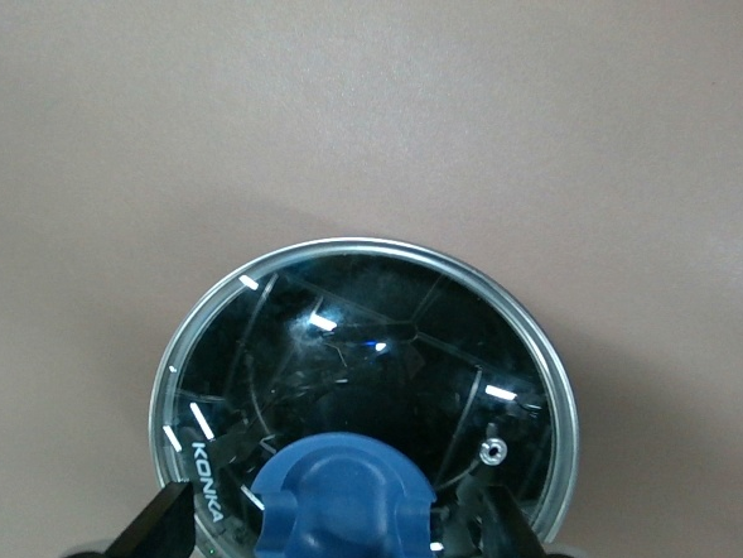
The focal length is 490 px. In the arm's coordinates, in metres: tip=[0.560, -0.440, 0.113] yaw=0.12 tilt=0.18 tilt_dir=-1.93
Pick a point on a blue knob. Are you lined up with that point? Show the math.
Blue knob: at (342, 511)
Where the gripper would land: (340, 492)
Offset right in the image ≈ 0.001 m
Offset up in the image ≈ -0.006 m
Image right, in the arm's axes = (cos(yaw), sin(yaw)) = (cos(0.12), sin(0.12)) = (0.993, 0.120)
Image up, in the arm's axes = (-sin(yaw), cos(yaw)) = (-0.120, 0.993)
Move = offset right · image right + offset up · image up = 0.001 · (0.993, 0.120) + (-0.006) · (-0.120, 0.993) = (0.002, -0.006) m
Goal = tip + move = (0.560, -0.440) + (0.002, -0.006) = (0.562, -0.446) m
Distance to move = √(0.002² + (-0.006)²) = 0.006 m
Lined up (within 0.02 m)? 0.006 < 0.02, so yes
